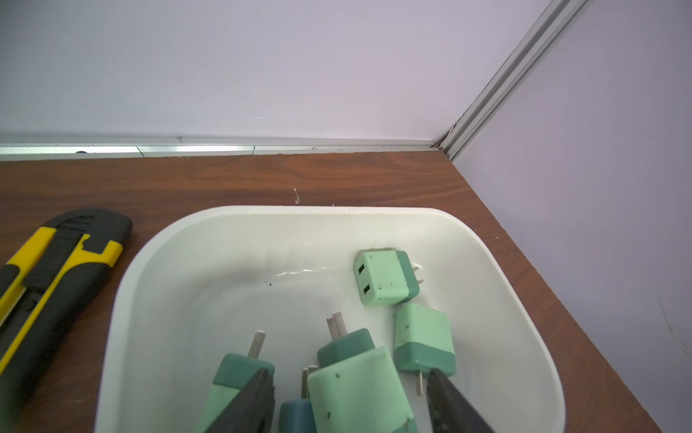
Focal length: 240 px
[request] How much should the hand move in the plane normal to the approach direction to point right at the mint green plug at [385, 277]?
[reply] Right by 3.2 centimeters, down by 2.9 centimeters.
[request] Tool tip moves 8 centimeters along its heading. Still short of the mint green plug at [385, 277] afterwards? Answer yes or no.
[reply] Yes.
